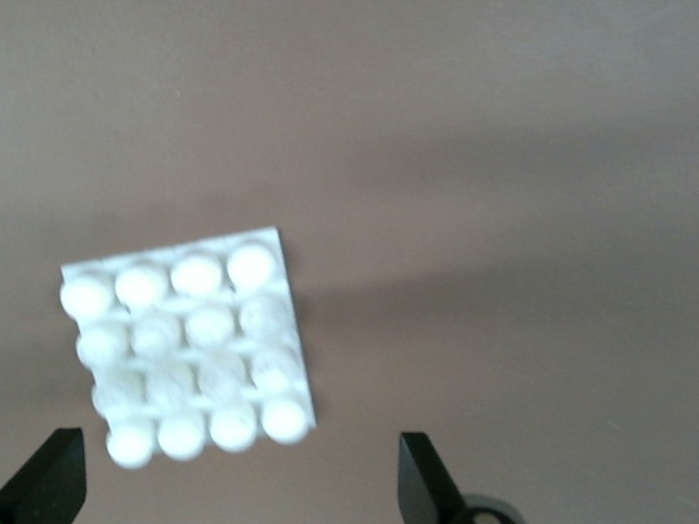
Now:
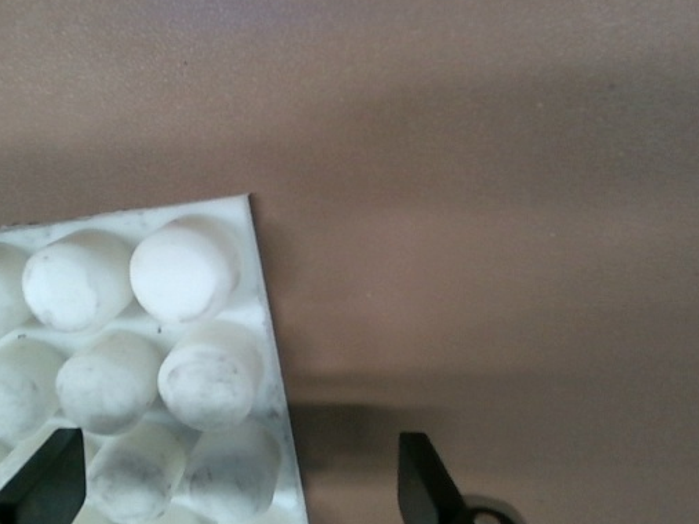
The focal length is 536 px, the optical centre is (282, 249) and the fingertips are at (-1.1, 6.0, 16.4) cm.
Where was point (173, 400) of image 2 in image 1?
[249, 329]
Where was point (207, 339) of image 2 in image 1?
[264, 298]
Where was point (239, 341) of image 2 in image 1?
[276, 299]
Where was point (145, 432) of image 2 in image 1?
[231, 350]
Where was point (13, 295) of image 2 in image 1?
[163, 285]
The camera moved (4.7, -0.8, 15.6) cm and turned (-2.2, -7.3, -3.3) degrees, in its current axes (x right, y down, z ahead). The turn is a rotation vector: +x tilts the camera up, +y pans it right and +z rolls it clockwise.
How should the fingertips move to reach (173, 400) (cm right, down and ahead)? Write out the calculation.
Same point in image 1: (249, 329)
Lens distortion: small
Corrected for the turn = (249, 329) rotated by (2.2, 7.3, 3.3) degrees = (313, 308)
Disparity in x = 313 - 173 = 140 px
Pixels from centre = 313 - 282 = 31 px
Depth = (focal length * move right - pixels from centre * move ahead) / disparity = (536 * 4.7 - 31 * 15.6) / 140 = (2519.2 - 483.6) / 140 = 2035.6 / 140 = 14.5 cm
Right of the camera = (x - centre x) * depth / focal length = (173 - 282) * 14.5 / 536 = -2.9 cm
Down from the camera = (y - centre y) * depth / focal length = (400 - 249) * 14.5 / 536 = 4.1 cm
Offset = (right, down, depth) - fingertips = (-2.9, 4.1, 14.5) - (-1.1, 6.0, 16.4) = (-1.8, -1.9, -1.9) cm
Would closing now pinch that exact spot? no
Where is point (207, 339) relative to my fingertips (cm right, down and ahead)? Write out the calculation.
Same point in image 1: (264, 298)
Lens distortion: small
Corrected for the turn = (264, 298) rotated by (2.2, 7.3, 3.3) degrees = (330, 278)
Disparity in x = 330 - 207 = 123 px
Pixels from centre = 330 - 282 = 48 px
Depth = (focal length * move right - pixels from centre * move ahead) / disparity = (536 * 4.7 - 48 * 15.6) / 123 = (2519.2 - 748.8) / 123 = 1770.4 / 123 = 14.4 cm
Right of the camera = (x - centre x) * depth / focal length = (207 - 282) * 14.4 / 536 = -2.0 cm
Down from the camera = (y - centre y) * depth / focal length = (339 - 249) * 14.4 / 536 = 2.4 cm
Offset = (right, down, depth) - fingertips = (-2.0, 2.4, 14.4) - (-1.1, 6.0, 16.4) = (-0.9, -3.6, -2.0) cm
Would closing now pinch that exact spot? no
